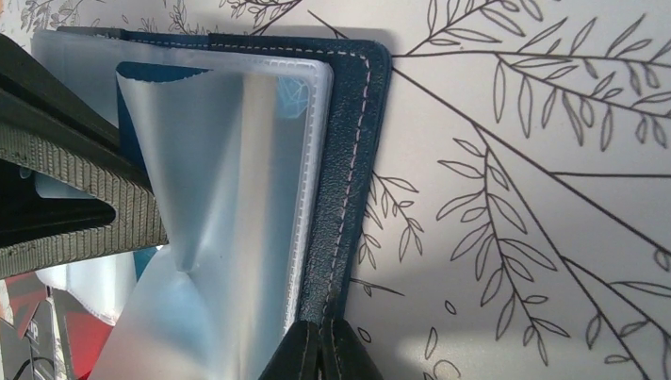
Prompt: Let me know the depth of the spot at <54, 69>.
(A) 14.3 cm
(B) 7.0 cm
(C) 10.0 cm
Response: (A)

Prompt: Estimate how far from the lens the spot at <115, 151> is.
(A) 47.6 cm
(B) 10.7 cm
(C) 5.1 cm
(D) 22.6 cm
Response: (B)

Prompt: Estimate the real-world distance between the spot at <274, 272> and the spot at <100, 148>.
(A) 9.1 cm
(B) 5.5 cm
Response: (B)

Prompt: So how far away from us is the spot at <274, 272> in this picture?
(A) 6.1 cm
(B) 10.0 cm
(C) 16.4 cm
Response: (B)

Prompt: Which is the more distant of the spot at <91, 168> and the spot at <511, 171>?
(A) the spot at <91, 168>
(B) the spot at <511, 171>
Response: (A)

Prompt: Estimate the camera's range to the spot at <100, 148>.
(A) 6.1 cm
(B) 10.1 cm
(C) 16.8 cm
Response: (B)

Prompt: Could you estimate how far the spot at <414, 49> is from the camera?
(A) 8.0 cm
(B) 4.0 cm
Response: (A)

